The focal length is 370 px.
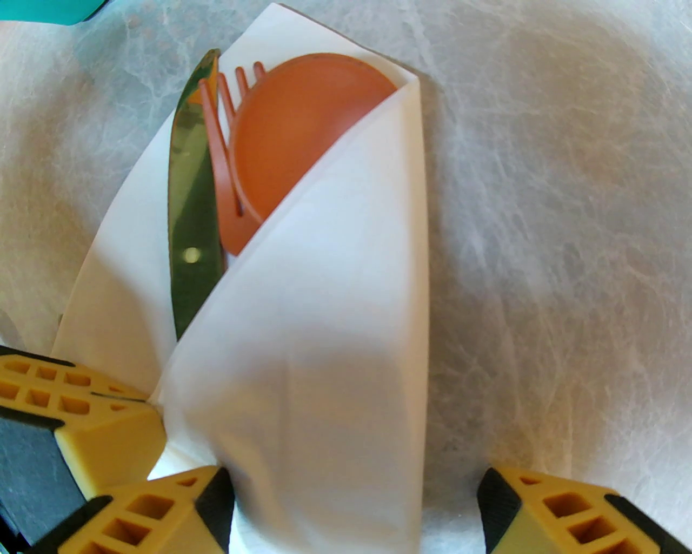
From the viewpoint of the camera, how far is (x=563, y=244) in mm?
80

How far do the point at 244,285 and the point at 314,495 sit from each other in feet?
0.186

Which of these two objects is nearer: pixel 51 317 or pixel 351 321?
pixel 351 321

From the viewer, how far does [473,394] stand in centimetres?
8.7

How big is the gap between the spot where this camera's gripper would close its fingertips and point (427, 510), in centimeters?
2.5

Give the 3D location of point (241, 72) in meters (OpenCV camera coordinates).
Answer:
(-0.031, -0.064, 0.085)

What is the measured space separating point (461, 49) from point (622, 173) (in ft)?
0.189

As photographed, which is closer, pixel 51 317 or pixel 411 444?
pixel 411 444

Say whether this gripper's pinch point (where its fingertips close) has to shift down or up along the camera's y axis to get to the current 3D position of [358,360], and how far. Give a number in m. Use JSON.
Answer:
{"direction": "up", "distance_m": 0.035}

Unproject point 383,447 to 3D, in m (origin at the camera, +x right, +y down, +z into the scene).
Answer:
(0.008, 0.036, 0.081)

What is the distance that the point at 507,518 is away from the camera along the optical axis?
0.070 m

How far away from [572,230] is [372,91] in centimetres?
6.1

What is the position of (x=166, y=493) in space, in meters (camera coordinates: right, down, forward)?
(-0.044, 0.047, 0.068)

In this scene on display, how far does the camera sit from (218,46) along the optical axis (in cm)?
8.6

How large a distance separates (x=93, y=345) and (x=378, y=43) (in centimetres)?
13.2

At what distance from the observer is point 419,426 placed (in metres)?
0.081

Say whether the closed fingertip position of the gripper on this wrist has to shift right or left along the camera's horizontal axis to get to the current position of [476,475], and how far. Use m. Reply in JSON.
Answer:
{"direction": "right", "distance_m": 0.033}

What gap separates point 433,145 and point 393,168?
17 mm

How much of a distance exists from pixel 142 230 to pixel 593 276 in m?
0.128

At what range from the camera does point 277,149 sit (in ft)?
0.250

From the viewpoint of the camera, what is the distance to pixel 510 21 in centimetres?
7.5

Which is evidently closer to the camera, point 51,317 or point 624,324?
point 624,324

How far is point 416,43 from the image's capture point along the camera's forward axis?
8.0 cm

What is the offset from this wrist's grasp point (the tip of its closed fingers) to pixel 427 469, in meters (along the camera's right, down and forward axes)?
(0.019, -0.001, 0.001)

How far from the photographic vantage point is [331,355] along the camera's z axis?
8.0 centimetres
